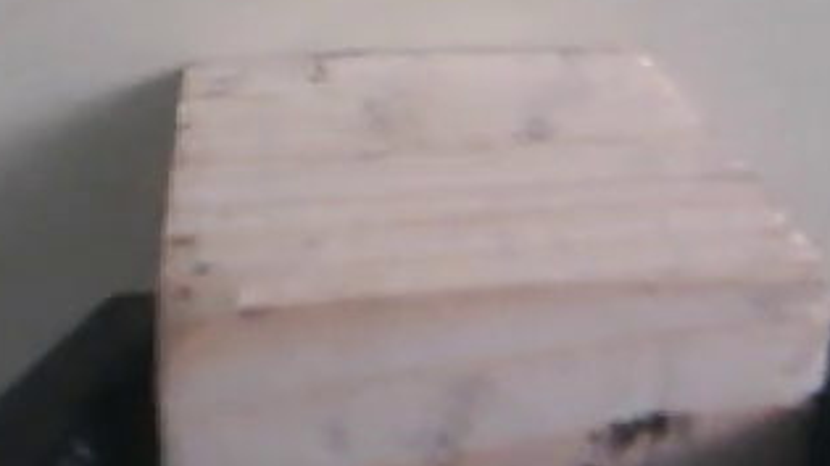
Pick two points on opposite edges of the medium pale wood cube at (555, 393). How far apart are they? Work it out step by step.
Actual span ≈ 4.8 cm
Opposite edges: (159, 393), (818, 393)
Span in the image = 818 - 159 = 659 px
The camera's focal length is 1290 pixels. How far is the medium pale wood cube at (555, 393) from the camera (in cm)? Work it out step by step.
Depth = focal length × actual span / span in the image = 1290 × 4.8 / 659 = 9.4 cm
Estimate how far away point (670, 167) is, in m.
0.110
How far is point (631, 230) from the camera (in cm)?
9.9
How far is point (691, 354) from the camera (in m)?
0.095
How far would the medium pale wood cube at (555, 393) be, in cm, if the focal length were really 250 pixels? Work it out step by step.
Depth = focal length × actual span / span in the image = 250 × 4.8 / 659 = 1.8 cm
